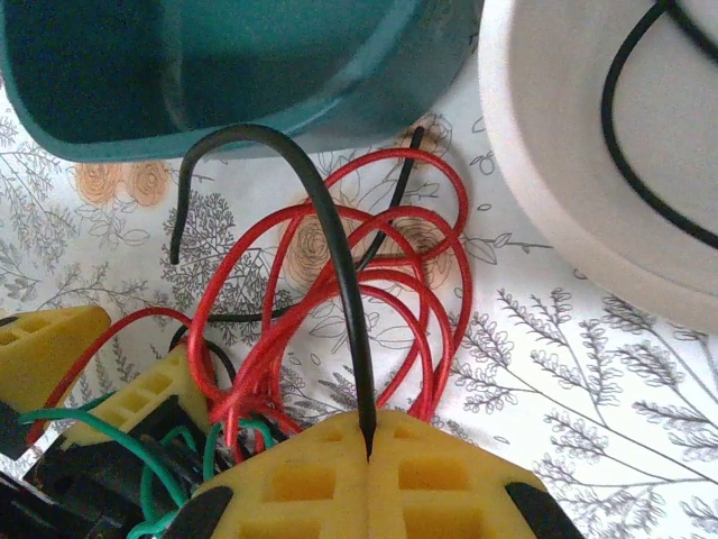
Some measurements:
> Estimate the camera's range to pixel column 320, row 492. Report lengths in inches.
2.9 in, roughly.
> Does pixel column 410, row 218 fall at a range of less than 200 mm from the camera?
yes
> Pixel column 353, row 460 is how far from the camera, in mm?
Maybe 70 mm.
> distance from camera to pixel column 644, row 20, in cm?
I'd estimate 11.7 cm.
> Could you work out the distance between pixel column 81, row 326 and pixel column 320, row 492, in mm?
About 194 mm, straight-line.
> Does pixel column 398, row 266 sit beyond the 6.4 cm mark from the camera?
yes
